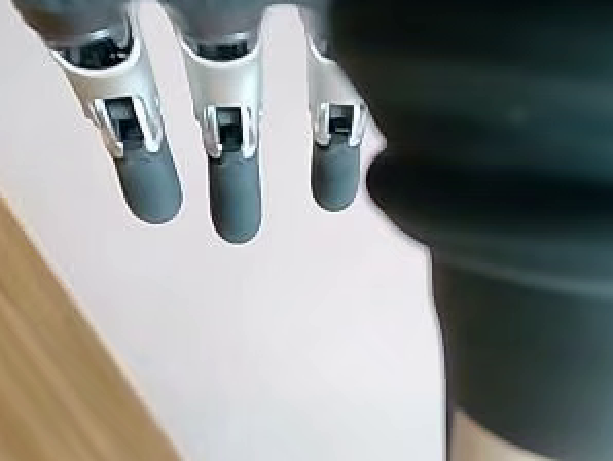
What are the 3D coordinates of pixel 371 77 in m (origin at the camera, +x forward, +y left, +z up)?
(0.066, -0.007, 0.015)

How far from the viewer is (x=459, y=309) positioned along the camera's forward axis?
0.06 metres

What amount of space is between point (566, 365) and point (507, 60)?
0.087 ft

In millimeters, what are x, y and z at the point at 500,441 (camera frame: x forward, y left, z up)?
(59, -19, -21)

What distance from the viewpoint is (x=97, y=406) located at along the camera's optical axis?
0.15m

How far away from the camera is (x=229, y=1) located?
7.9 centimetres

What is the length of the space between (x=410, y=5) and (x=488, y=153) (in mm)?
15

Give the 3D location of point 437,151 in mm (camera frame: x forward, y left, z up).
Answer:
(63, -13, 8)

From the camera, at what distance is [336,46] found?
70 mm

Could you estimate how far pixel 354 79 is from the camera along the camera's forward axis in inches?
2.75

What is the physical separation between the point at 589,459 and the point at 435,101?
0.04 metres

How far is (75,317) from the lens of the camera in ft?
0.50

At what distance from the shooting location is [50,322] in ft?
0.49

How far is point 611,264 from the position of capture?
4.8 centimetres

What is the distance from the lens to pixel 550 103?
5.6 cm
